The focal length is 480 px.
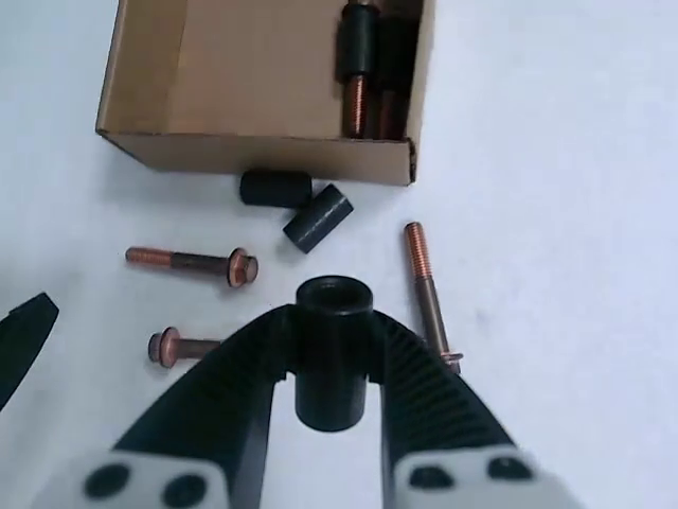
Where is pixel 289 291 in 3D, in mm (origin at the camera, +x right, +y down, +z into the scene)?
(-31, 19, 248)

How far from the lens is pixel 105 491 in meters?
0.072

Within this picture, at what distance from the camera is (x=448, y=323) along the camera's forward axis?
0.232 meters

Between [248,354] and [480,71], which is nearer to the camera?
[248,354]

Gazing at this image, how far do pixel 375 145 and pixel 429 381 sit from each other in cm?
12.6

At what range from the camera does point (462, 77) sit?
0.254 meters

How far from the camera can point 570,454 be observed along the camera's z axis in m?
0.212

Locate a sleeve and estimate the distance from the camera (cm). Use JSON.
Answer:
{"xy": [332, 384], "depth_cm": 12.8}

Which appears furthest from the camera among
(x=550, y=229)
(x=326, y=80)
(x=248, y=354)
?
(x=326, y=80)

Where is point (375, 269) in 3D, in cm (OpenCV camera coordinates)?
(1.4, 0.8, 24.3)

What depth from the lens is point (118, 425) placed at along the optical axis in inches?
9.78

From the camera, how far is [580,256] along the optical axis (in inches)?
8.98

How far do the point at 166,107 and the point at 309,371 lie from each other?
0.209 m

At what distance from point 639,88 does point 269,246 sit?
20.3 centimetres

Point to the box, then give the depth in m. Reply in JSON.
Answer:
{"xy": [254, 154], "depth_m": 0.232}

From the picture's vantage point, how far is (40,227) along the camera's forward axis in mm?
279

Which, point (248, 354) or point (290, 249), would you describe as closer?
point (248, 354)

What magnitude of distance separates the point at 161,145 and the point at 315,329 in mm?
157

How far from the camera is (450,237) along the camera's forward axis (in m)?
0.240
